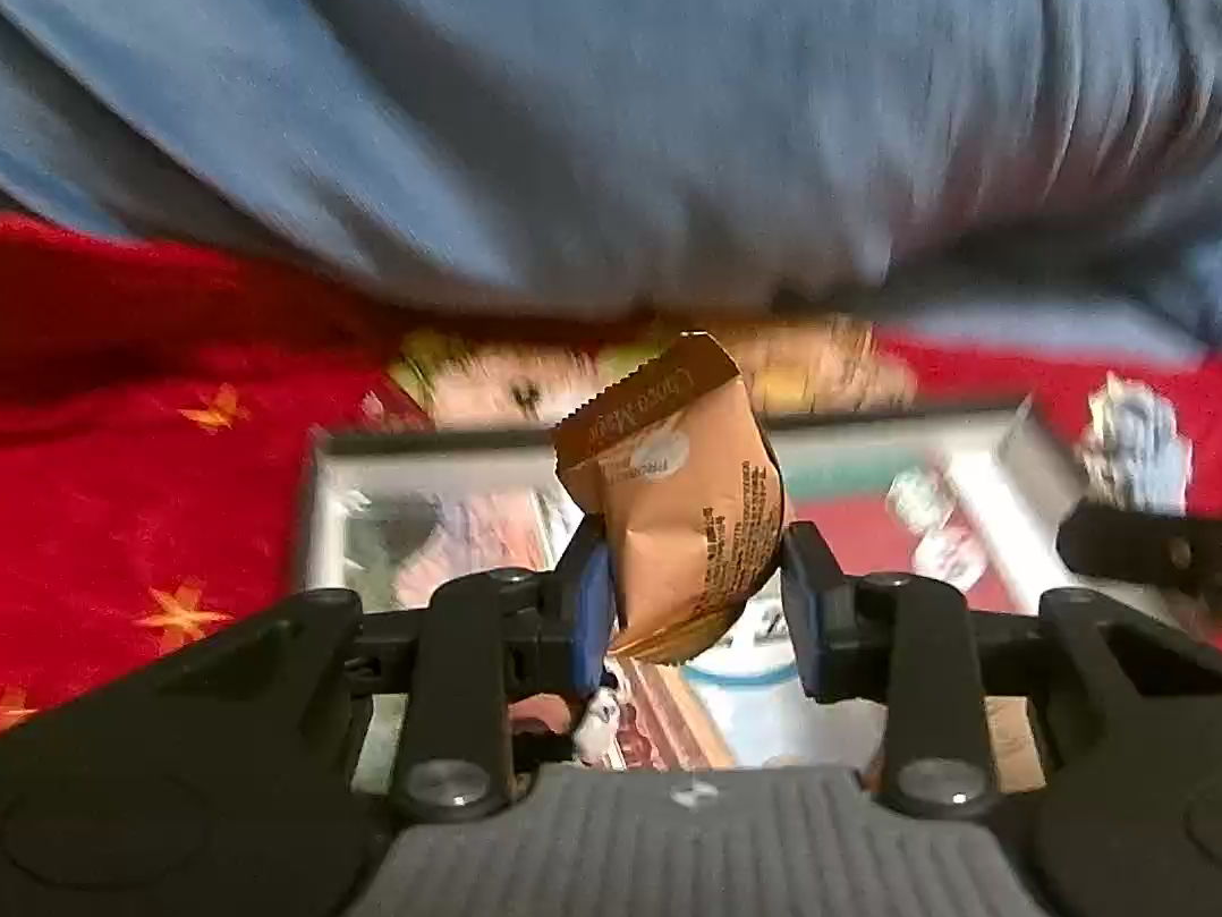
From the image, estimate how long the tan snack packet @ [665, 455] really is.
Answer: 1.9 inches
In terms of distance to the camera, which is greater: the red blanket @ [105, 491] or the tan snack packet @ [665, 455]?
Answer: The red blanket
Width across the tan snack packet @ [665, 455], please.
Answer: 1.2 inches
